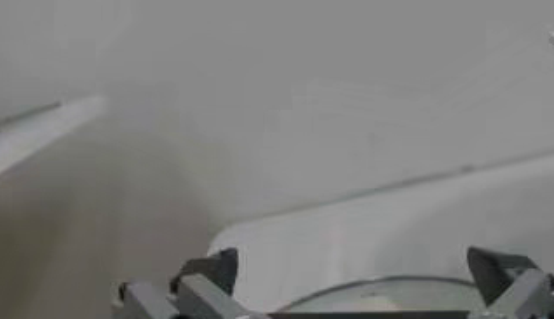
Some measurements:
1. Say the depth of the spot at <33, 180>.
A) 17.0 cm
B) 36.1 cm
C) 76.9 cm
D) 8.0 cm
C
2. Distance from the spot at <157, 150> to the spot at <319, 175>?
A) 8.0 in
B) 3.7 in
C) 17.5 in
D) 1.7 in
A
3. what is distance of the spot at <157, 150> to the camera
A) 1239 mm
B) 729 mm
B
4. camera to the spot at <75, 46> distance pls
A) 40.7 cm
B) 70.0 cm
B
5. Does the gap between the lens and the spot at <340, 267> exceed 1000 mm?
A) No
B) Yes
A
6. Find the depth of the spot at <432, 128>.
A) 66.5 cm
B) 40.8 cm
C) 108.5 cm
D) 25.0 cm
A
